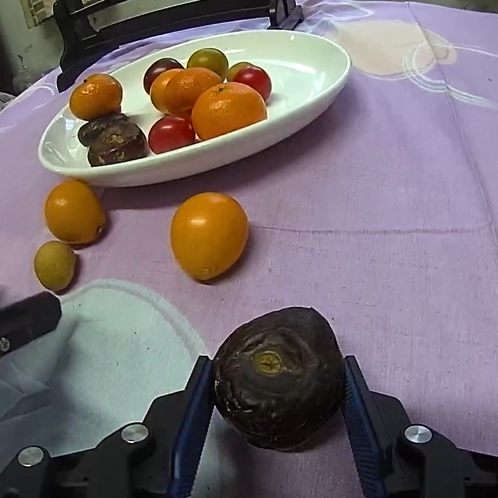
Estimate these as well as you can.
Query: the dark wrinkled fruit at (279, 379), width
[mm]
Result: 41 mm
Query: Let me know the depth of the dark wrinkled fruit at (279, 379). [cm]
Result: 10.5 cm
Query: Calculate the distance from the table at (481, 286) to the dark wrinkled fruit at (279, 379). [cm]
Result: 10.2 cm
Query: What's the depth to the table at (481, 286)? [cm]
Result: 14.3 cm
